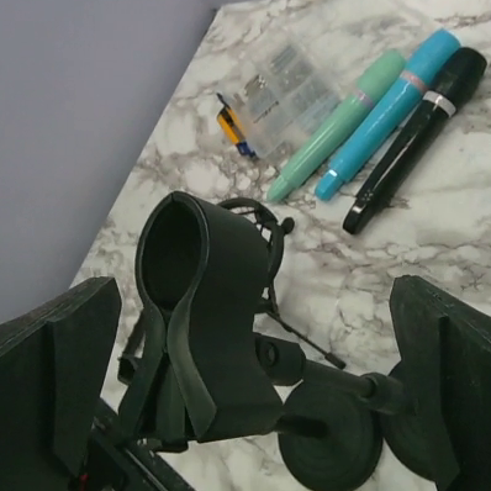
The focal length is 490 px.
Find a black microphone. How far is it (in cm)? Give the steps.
Pixel: (459, 77)
Opposite edges: (354, 233), (477, 51)
Size in pixels = √((477 - 354)² + (233 - 51)²) = 220 px
Physical size ≈ 23.2 cm
Depth = focal length · physical size / size in pixels = 490 · 23.2 / 220 = 51.7 cm
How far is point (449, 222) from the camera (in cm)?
48.9
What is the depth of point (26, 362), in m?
0.090
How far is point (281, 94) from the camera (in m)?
0.714
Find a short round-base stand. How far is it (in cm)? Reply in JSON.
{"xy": [333, 459], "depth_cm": 44.7}
